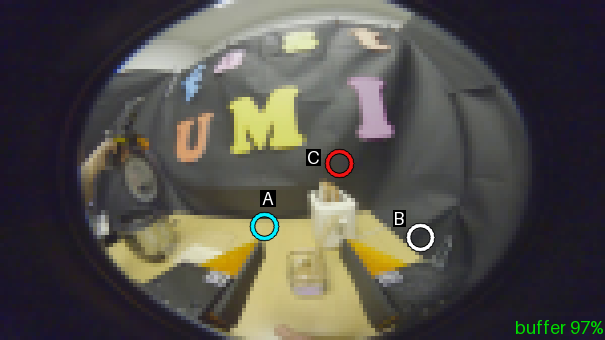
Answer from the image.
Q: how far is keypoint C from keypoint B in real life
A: 56.7 centimeters
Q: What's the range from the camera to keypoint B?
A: 52.2 centimeters
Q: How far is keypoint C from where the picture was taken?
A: 58.0 centimeters
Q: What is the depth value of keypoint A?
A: 63.1 centimeters
